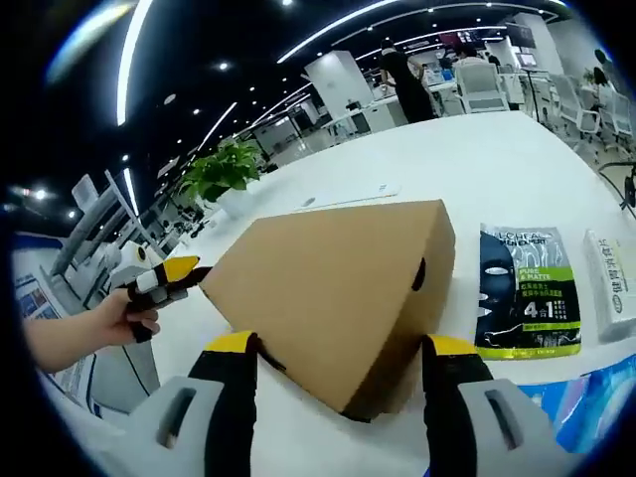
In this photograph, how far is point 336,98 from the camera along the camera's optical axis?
4.56 metres

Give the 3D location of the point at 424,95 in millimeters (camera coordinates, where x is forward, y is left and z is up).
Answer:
(1895, -1089, 1787)

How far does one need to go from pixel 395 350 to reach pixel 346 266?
0.175 feet

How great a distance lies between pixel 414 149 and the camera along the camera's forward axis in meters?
0.52

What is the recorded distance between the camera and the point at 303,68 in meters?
4.03

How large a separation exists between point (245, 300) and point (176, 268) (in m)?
0.13

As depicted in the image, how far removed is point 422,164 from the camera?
0.42 m

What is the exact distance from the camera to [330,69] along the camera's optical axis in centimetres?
400.4

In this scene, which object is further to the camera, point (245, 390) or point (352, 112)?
point (352, 112)

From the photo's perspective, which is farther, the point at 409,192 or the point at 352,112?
the point at 352,112

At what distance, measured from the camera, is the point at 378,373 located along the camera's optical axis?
7.7 centimetres

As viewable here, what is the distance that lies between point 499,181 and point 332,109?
575.5cm

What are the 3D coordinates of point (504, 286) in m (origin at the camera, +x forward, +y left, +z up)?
(0.152, -0.166, -0.043)

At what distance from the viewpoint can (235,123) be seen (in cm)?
474.5

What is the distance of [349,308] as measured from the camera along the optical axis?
0.321 feet

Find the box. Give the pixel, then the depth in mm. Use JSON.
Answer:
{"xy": [318, 288], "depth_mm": 115}

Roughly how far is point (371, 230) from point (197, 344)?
0.40 m

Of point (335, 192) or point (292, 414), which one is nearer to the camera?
point (292, 414)

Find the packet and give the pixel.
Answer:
(523, 293)
